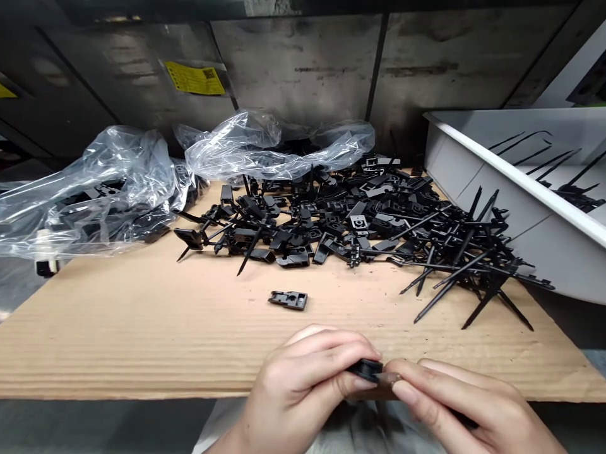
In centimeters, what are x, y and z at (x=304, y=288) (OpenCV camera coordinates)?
(0.2, 9.2, 22.7)

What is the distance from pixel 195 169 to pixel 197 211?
0.103m

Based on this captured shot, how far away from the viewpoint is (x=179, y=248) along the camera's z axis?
28.9 cm

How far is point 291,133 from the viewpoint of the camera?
0.417 metres

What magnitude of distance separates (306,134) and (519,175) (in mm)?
365

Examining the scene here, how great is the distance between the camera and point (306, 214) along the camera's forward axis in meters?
0.242

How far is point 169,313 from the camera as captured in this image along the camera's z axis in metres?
0.219

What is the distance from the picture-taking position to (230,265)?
0.855 feet

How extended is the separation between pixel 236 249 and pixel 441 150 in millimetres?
406

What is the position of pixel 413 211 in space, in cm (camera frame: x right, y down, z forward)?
(15.5, -2.9, 27.3)

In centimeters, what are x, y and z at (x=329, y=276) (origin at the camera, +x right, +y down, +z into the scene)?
(3.1, 7.8, 23.5)

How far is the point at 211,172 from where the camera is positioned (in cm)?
28.5

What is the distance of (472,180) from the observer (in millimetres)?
271

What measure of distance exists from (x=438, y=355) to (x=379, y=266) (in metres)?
0.114

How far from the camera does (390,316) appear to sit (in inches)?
7.70

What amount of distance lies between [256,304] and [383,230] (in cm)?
19.1

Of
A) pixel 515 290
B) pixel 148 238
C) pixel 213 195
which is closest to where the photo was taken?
pixel 515 290

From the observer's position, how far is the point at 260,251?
24.9 centimetres

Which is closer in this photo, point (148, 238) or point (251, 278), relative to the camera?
point (251, 278)

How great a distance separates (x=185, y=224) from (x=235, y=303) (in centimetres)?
18.8

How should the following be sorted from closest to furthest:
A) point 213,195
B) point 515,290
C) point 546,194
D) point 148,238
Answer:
point 546,194 < point 515,290 < point 148,238 < point 213,195

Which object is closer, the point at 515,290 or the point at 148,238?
the point at 515,290
